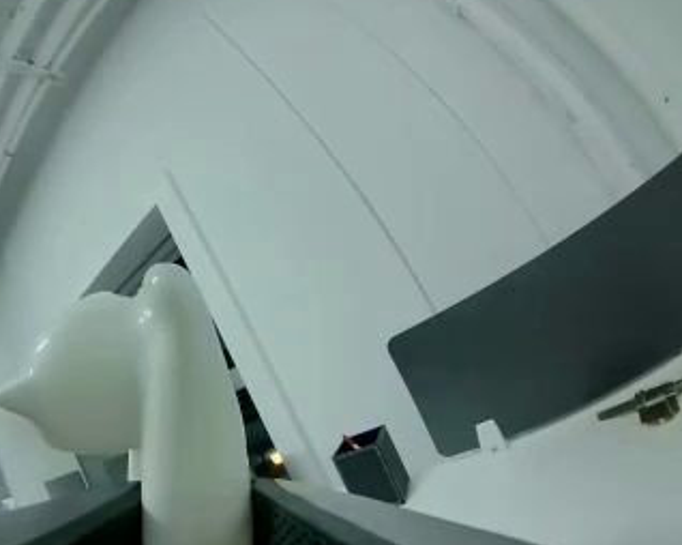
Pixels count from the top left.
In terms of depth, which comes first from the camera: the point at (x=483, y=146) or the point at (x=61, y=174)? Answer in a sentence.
Measured from the camera, the closer of the point at (x=483, y=146) and the point at (x=61, y=174) is the point at (x=483, y=146).
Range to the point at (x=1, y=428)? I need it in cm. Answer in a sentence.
The point at (x=1, y=428) is at a depth of 121.1 cm.
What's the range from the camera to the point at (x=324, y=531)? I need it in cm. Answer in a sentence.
The point at (x=324, y=531) appears at a camera distance of 6.3 cm.
